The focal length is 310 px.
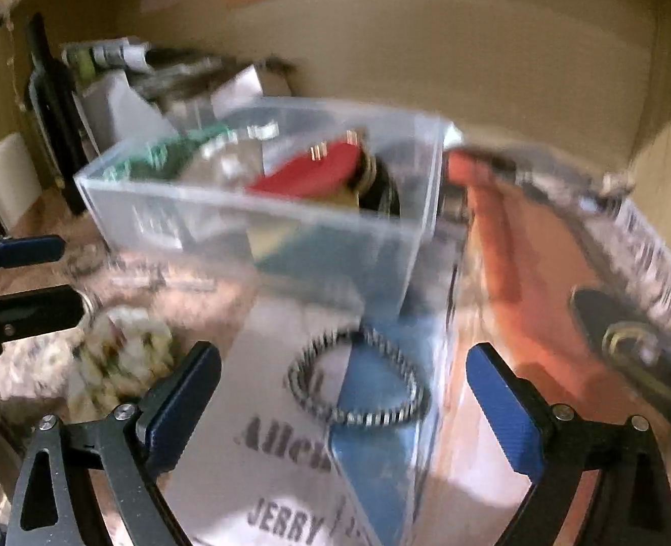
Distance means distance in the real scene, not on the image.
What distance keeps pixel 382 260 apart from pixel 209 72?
0.325 m

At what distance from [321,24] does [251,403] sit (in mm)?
374

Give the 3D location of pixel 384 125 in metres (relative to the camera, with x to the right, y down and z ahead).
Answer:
(0.044, -0.133, 0.259)

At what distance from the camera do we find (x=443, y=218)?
0.245 metres

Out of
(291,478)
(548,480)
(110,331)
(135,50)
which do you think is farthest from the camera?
(135,50)

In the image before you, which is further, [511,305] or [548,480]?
[511,305]

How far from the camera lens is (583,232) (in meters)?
0.226

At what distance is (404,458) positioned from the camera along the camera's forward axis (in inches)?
4.62

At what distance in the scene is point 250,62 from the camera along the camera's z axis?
0.301 meters

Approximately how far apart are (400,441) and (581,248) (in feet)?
0.748

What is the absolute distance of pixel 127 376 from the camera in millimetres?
128

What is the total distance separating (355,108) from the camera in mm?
239

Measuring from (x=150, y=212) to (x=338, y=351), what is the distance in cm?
14.6

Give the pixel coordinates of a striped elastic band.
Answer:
[359, 375]

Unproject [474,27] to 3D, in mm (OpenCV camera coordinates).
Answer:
(142, -251, 222)

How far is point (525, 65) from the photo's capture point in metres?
0.227

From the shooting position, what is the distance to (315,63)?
1.028 ft

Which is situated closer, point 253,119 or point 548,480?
point 548,480
